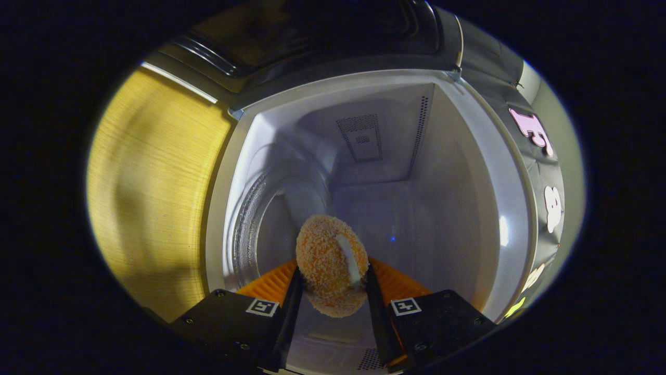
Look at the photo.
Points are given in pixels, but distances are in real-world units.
Input: Please compute the straight-line distance between the spot at (202, 154) and the spot at (243, 120).
Output: Estimated: 5.6 cm.
Input: Quick one: depth of the spot at (202, 154)?
Output: Approximately 11.6 cm.
Input: In this picture, how far from the camera is the spot at (364, 131)?
Output: It's 17.9 cm away.
